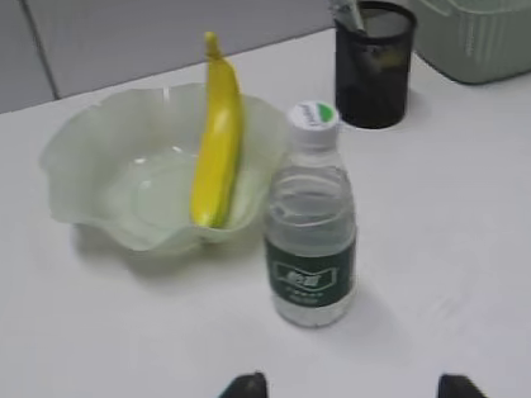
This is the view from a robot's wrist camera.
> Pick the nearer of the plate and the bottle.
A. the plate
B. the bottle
B
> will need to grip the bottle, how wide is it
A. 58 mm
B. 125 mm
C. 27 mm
A
